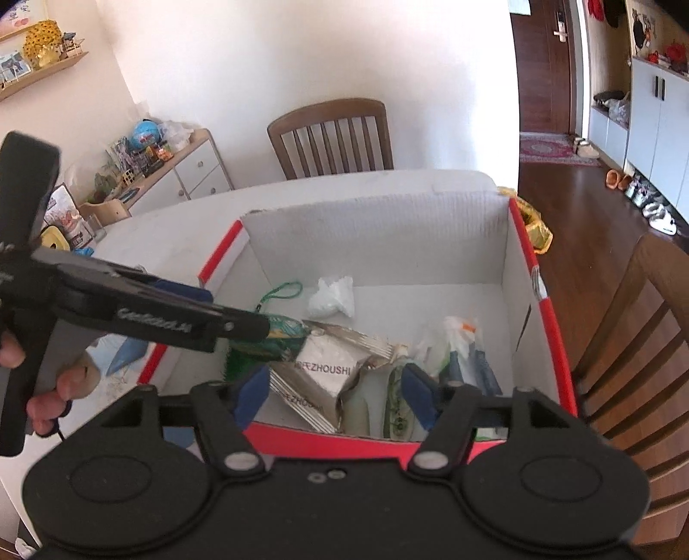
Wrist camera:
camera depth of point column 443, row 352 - 23.6 cm
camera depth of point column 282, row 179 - 138.4 cm
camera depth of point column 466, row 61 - 86.6 cm
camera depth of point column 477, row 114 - 100.9 cm
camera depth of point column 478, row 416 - 8.1 cm
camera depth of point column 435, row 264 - 32.5 cm
